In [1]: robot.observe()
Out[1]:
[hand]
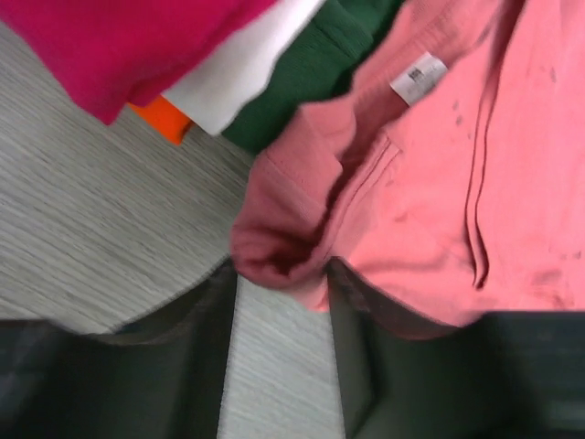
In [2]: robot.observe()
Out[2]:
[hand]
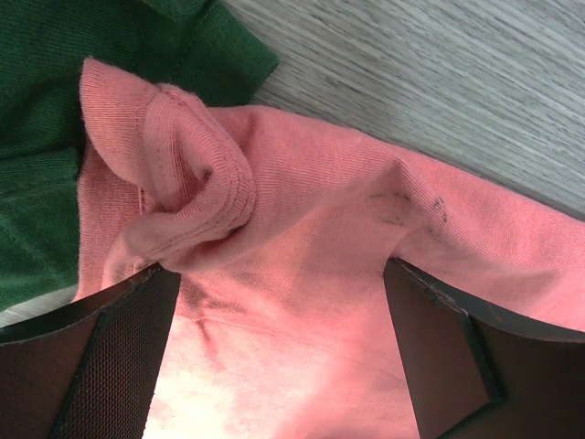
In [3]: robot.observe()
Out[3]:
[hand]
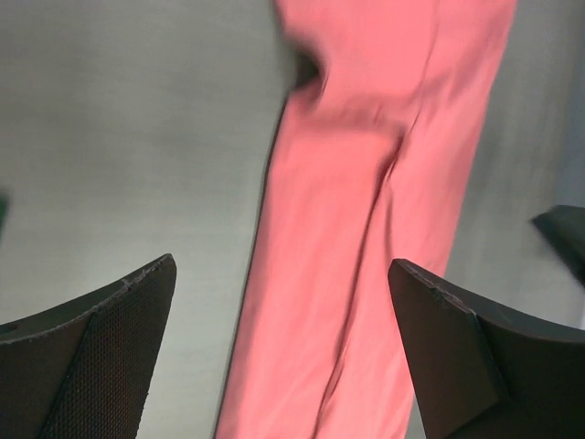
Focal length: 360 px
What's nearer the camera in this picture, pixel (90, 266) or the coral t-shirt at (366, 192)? Pixel (90, 266).
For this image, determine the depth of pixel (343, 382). 35.0cm.
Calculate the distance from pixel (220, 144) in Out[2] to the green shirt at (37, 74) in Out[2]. 4.3cm.
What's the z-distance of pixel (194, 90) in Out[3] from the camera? 23.4cm.
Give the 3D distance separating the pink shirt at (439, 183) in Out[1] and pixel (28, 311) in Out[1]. 21.0cm.
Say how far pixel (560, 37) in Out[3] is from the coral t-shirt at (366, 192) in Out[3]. 33.4cm.
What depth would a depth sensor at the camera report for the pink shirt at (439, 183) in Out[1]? 19.8cm.
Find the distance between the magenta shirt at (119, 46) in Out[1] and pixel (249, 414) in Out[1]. 19.8cm.
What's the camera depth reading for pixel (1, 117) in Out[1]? 13.9cm.
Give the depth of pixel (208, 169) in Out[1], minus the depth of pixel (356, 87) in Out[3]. -12.4cm.
